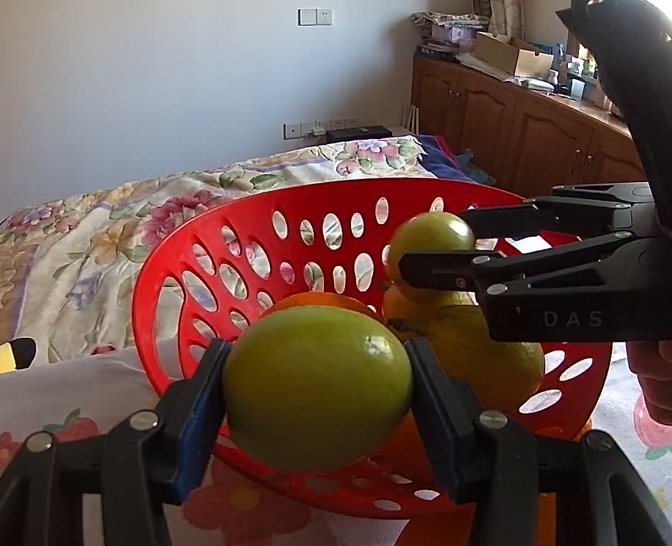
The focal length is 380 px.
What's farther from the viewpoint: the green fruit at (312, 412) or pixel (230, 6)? pixel (230, 6)
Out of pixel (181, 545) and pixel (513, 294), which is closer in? pixel (513, 294)
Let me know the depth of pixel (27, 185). approx. 140.3 centimeters
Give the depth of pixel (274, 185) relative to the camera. approx. 100.0 centimeters
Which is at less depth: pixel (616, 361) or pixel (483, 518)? pixel (483, 518)
